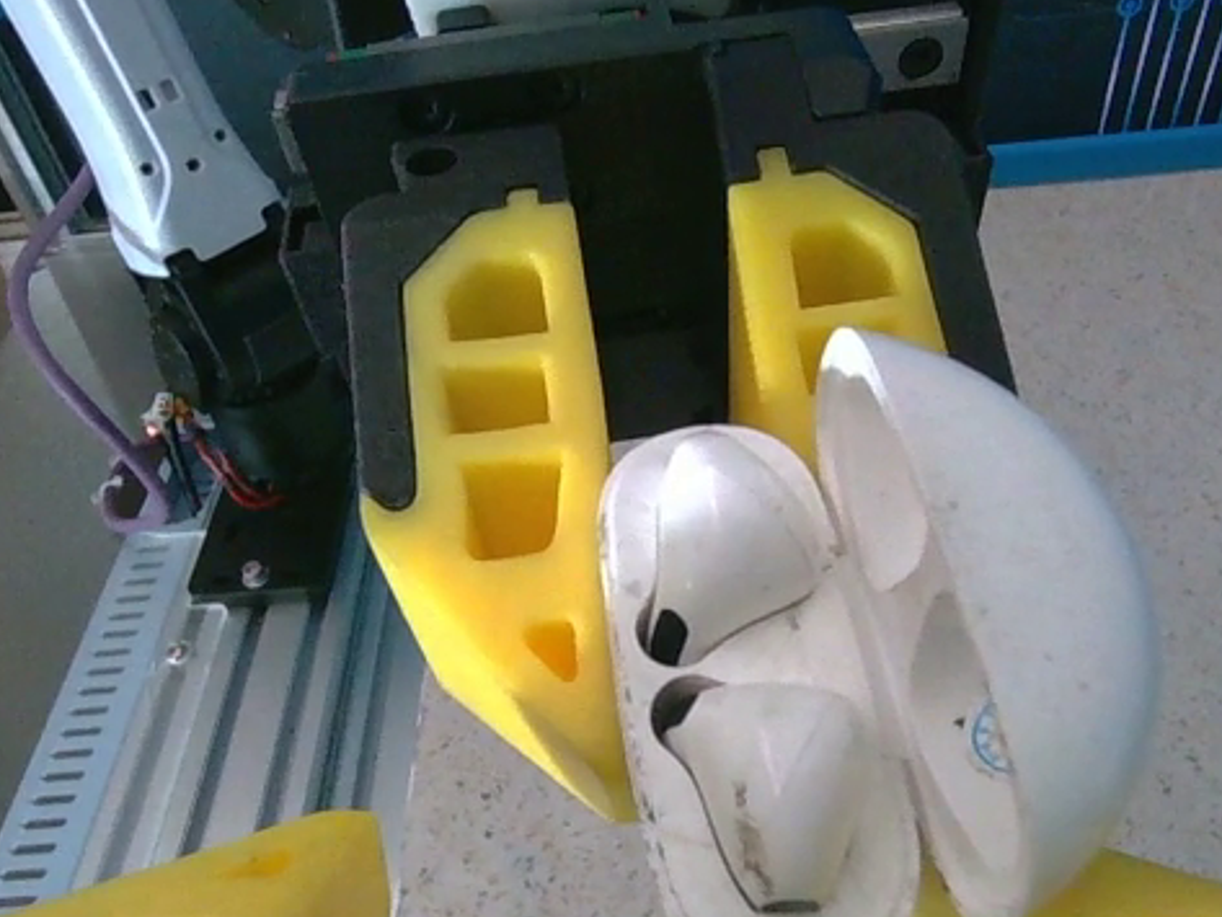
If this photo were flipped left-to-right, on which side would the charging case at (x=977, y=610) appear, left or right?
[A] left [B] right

[A]

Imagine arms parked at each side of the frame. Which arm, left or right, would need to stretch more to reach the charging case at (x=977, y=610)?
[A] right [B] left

[B]

